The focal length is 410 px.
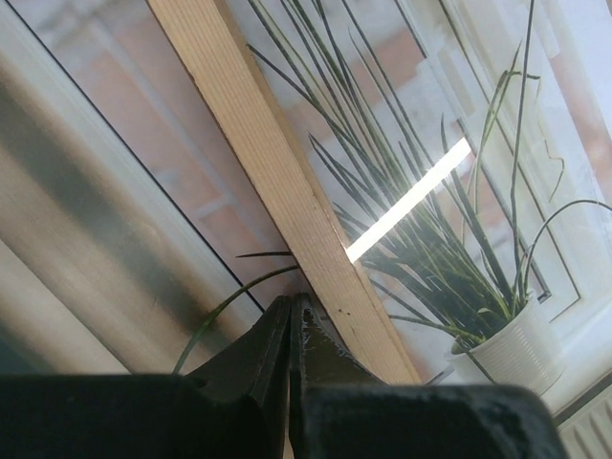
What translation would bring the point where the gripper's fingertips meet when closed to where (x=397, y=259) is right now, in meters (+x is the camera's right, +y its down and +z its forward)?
(0.039, -0.015, 0.009)

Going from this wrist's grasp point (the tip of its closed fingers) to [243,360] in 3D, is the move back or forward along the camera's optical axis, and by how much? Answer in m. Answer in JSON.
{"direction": "back", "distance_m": 0.064}

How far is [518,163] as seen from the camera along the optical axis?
0.158 m

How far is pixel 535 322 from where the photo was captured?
177 millimetres

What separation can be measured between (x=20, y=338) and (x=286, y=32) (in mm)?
133

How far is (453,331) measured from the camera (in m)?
0.169

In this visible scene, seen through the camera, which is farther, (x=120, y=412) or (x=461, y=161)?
(x=461, y=161)

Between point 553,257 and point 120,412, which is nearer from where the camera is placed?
point 120,412

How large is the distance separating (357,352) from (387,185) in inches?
2.37

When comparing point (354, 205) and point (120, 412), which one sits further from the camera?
point (354, 205)

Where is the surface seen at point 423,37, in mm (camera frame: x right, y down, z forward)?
(40, -66, 140)

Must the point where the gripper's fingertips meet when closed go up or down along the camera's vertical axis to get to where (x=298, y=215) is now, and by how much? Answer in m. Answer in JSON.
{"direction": "up", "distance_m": 0.030}

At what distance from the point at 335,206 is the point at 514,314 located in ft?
0.311

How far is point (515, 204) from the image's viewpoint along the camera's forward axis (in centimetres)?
16.2

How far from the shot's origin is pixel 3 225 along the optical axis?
128 mm

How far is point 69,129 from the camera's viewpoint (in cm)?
12.6

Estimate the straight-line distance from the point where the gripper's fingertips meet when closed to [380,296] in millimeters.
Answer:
35

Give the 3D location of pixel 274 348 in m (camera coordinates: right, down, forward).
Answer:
(-0.007, 0.027, 0.092)

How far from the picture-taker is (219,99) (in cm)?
11.5

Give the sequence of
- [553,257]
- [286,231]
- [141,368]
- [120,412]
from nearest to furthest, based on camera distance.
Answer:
[120,412] → [286,231] → [141,368] → [553,257]

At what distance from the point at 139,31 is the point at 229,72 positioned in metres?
0.034

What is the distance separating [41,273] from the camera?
134 millimetres

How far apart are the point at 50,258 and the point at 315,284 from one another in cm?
8.6

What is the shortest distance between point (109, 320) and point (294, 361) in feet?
0.281

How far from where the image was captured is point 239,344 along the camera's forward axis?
9.5 centimetres

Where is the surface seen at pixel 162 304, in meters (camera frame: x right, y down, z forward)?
(-0.050, 0.026, 0.144)

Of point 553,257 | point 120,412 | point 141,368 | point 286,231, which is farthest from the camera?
point 553,257
